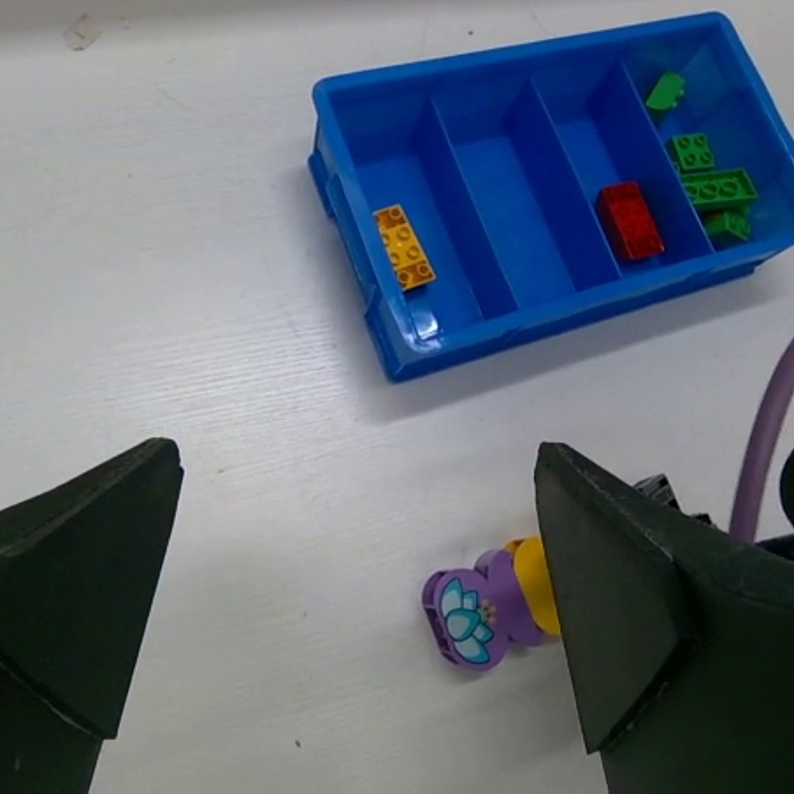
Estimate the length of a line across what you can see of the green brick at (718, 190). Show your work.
True size ≈ 5.3 cm
Edge pixels: (687, 194), (751, 186)
Apparent size = sqrt((751 - 687)^2 + (194 - 186)^2) = 64 px
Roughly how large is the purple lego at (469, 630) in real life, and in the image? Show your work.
True size ≈ 6.2 cm
Edge pixels: (448, 572), (484, 669)
Apparent size = sqrt((484 - 448)^2 + (669 - 572)^2) = 103 px
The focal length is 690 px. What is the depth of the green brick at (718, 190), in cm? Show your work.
Distance from the camera = focal length * true size / apparent size = 690 * 5.3 / 64 = 57.1 cm
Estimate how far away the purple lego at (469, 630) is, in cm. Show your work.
Distance from the camera = focal length * true size / apparent size = 690 * 6.2 / 103 = 41.5 cm
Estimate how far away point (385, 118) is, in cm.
50.2
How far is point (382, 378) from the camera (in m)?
0.495
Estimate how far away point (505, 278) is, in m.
0.467
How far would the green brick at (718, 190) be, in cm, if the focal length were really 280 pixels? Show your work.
Distance from the camera = focal length * true size / apparent size = 280 * 5.3 / 64 = 23.2 cm
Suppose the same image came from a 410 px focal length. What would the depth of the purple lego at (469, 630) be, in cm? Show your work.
Distance from the camera = focal length * true size / apparent size = 410 * 6.2 / 103 = 24.7 cm
